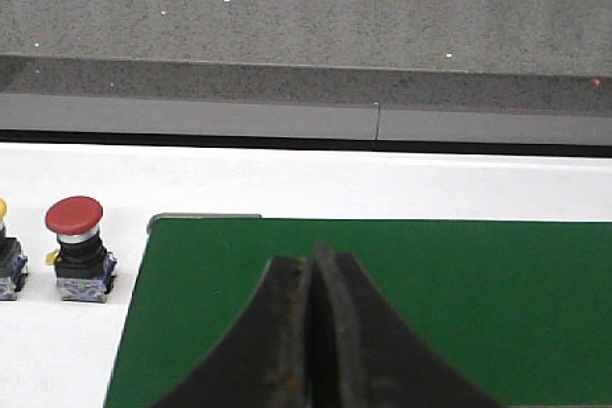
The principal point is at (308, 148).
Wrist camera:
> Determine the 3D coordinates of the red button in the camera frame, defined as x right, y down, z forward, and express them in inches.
(-6.4, 1.8, 17.8)
